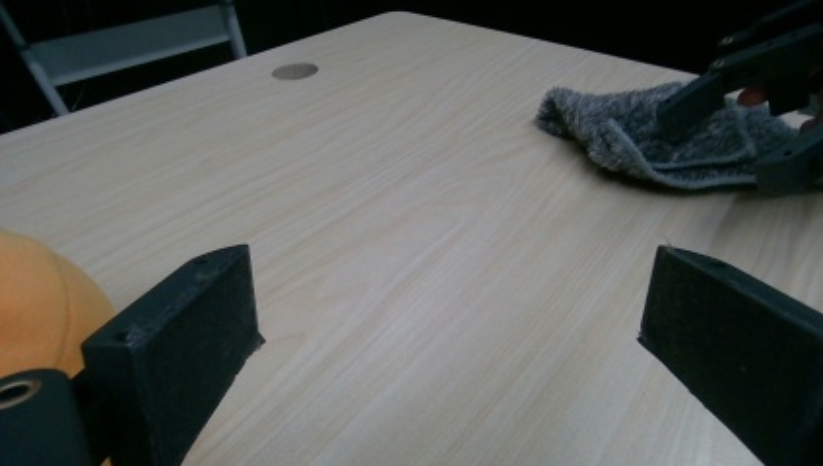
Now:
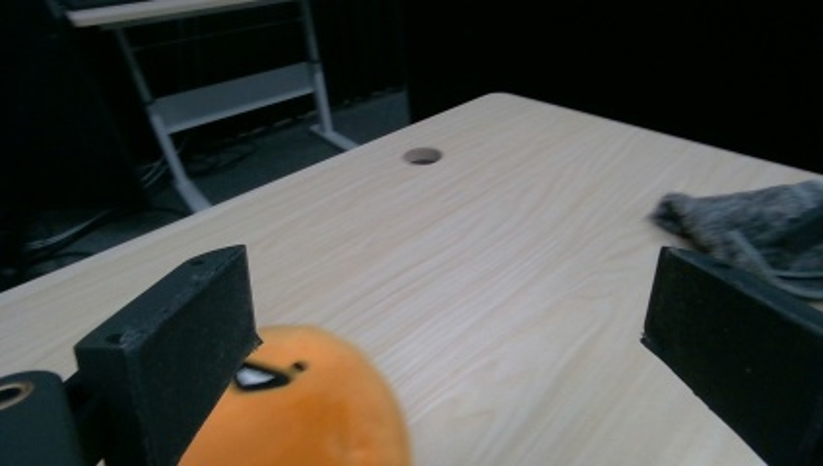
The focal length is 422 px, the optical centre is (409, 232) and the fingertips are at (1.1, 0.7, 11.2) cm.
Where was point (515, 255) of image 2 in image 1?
[374, 164]
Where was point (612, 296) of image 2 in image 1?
[477, 200]
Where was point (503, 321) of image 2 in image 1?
[343, 233]
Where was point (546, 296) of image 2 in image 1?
[401, 204]
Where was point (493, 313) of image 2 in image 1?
[334, 225]
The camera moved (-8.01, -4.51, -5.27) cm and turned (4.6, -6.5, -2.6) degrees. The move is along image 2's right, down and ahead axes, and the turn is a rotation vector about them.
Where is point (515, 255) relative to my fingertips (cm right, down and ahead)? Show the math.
Match in image 1: (374, 164)
Lens distortion: small
Without the rotation = (374, 164) rotated by (-4.6, 6.5, 2.6) degrees = (424, 198)
Parallax in x = 424 - 515 = -91 px
Pixels from centre = 424 - 409 = 15 px
Depth = (focal length · move right - pixels from centre · move ahead) / parallax = (422 · (-8.01) - 15 · (-5.27)) / (-91) = (-3380.22 - (-79.05)) / (-91) = -3301.17 / (-91) = 36.3 cm
Right of the camera = (x - centre x) · depth / focal length = (515 - 409) · 36.3 / 422 = 9.1 cm
Down from the camera = (y - centre y) · depth / focal length = (255 - 232) · 36.3 / 422 = 2.0 cm
Offset = (right, down, depth) - fingertips = (9.1, 2.0, 36.3) - (1.1, 0.7, 11.2) = (8.0, 1.3, 25.1) cm
Between the fingers? no
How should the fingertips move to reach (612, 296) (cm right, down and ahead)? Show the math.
Match in image 1: (477, 200)
Lens distortion: small
Without the rotation = (477, 200) rotated by (-4.6, 6.5, 2.6) degrees = (528, 238)
Parallax in x = 528 - 612 = -84 px
Pixels from centre = 528 - 409 = 119 px
Depth = (focal length · move right - pixels from centre · move ahead) / parallax = (422 · (-8.01) - 119 · (-5.27)) / (-84) = (-3380.22 - (-627.13)) / (-84) = -2753.09 / (-84) = 32.8 cm
Right of the camera = (x - centre x) · depth / focal length = (612 - 409) · 32.8 / 422 = 15.8 cm
Down from the camera = (y - centre y) · depth / focal length = (296 - 232) · 32.8 / 422 = 5.0 cm
Offset = (right, down, depth) - fingertips = (15.8, 5.0, 32.8) - (1.1, 0.7, 11.2) = (14.7, 4.3, 21.6) cm
Between the fingers? no
